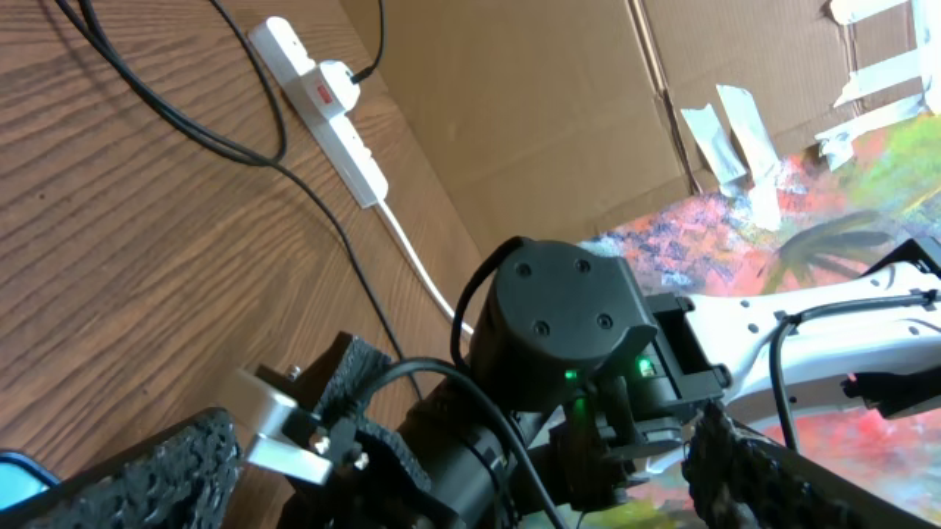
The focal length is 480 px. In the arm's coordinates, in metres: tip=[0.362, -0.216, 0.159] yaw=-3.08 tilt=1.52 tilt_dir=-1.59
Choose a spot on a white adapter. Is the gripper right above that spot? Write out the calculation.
White adapter: pixel (318, 87)
Where the gripper would land: below the picture
Error right in the picture ~ -0.057 m
Error up in the picture ~ 0.408 m
Picture right, in the arm's axes = (cos(yaw), sin(yaw)) = (cos(-3.08), sin(-3.08)) = (-0.998, -0.062)
Picture up, in the arm's axes = (-sin(yaw), cos(yaw)) = (0.062, -0.998)
Move = error right * picture right + error up * picture up = -0.057 * (-0.998, -0.062) + 0.408 * (0.062, -0.998) = (0.082, -0.404) m
Goal = tip + move = (0.362, -0.216) + (0.082, -0.404) = (0.444, -0.620) m
Length of the move = sqrt(0.082**2 + (-0.404)**2) = 0.412 m
Lined up (within 0.02 m)? 0.412 >= 0.02, so no
